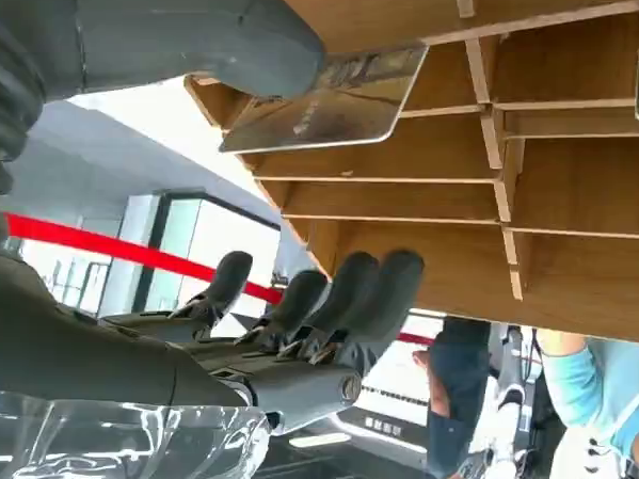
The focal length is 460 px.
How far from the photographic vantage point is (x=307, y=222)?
0.230 metres

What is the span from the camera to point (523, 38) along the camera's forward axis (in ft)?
0.455

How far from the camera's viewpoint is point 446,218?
0.585 ft

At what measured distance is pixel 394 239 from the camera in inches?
9.51

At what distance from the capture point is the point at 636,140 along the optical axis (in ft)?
0.527

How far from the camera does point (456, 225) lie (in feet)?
0.755

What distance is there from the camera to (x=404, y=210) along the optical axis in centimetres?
18.7

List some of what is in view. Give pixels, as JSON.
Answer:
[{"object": "card", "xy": [325, 98]}]

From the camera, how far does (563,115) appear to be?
0.457ft
